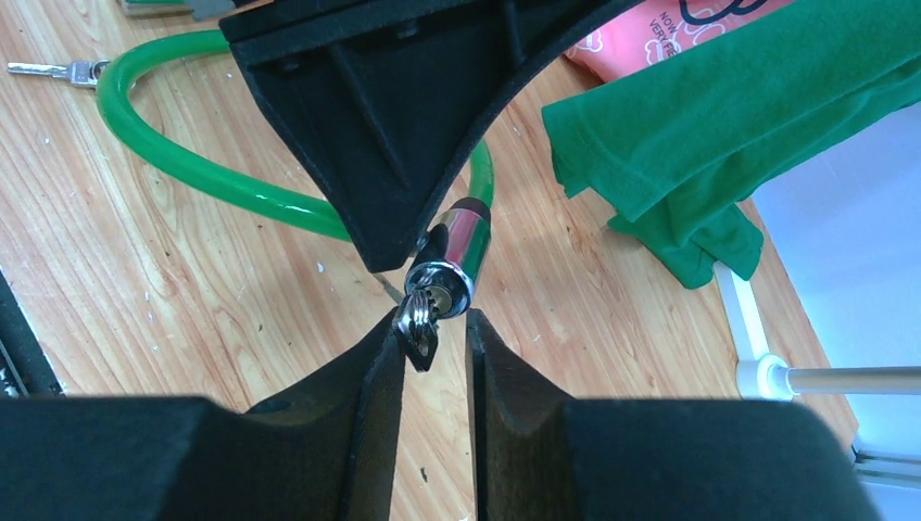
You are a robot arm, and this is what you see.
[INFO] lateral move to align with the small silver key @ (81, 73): Left by 19 centimeters.
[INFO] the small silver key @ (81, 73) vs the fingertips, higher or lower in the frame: Higher.
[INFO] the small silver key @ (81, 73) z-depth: 24 centimeters.
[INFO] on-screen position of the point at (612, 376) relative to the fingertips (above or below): Below.
